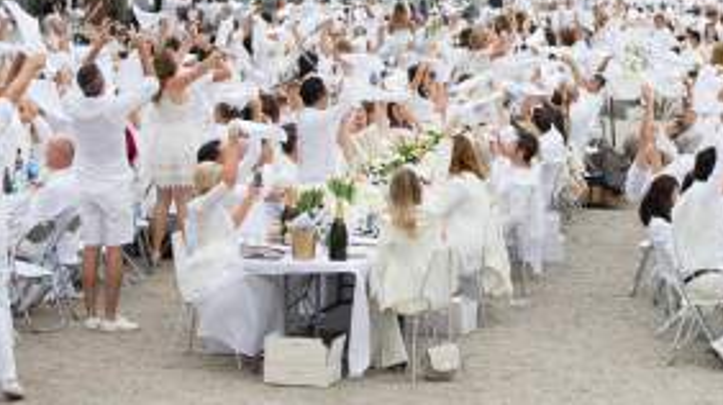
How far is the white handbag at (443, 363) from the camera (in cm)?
1364.1
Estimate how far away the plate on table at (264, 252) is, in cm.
1378.9
